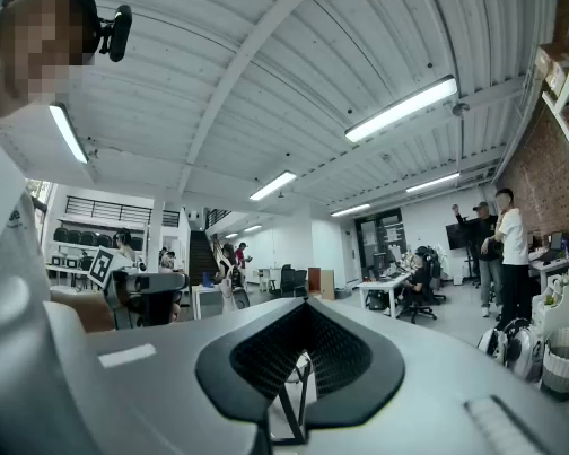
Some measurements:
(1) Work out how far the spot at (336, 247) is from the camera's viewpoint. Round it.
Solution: 524 cm
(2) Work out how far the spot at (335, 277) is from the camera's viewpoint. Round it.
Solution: 496 cm
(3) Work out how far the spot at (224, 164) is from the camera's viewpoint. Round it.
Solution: 284 cm
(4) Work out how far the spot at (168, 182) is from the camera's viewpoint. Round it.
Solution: 336 cm
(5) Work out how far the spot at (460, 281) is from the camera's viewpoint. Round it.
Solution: 309 cm
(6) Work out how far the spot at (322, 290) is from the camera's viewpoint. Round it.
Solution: 430 cm
